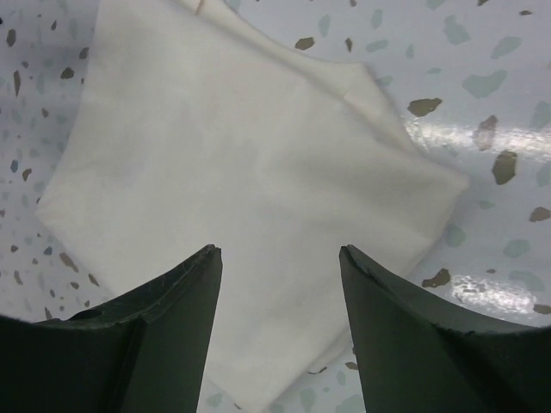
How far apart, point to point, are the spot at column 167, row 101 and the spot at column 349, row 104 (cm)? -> 15.5
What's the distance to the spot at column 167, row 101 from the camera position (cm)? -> 28.7
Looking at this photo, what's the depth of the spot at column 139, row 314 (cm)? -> 7.3
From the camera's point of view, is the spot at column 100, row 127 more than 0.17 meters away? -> yes
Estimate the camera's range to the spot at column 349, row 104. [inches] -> 9.1
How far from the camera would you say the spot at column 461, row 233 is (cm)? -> 21.5
